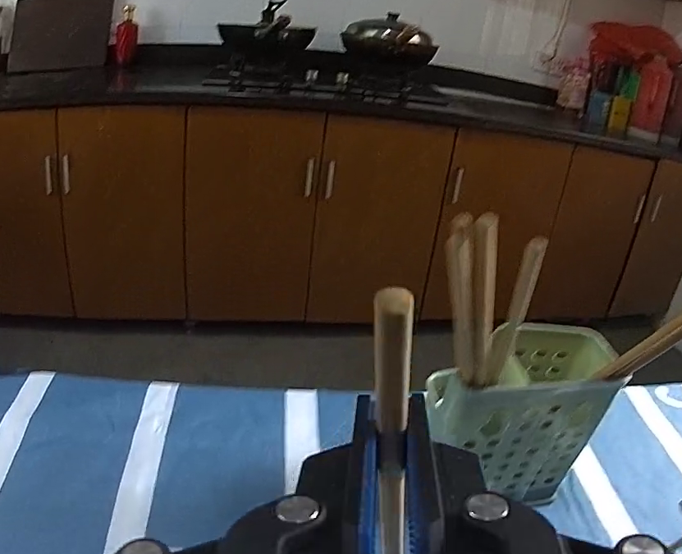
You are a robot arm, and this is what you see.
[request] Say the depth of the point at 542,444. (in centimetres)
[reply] 32.6 centimetres.
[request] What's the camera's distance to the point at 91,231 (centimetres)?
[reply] 135.7 centimetres.
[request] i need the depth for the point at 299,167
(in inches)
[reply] 54.2 inches.
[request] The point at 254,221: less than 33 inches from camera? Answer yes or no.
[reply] No.
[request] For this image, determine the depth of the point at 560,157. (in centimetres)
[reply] 147.2 centimetres.
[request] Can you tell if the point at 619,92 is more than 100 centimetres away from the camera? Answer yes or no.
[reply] Yes.
